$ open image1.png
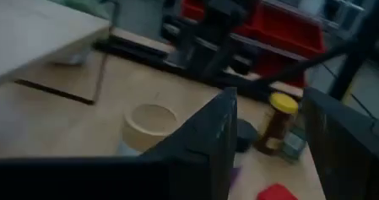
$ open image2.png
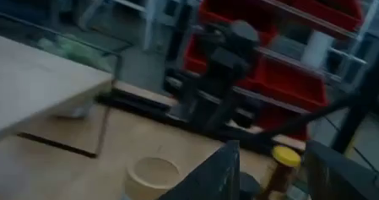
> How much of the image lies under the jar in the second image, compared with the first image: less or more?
Less
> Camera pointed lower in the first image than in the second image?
Yes
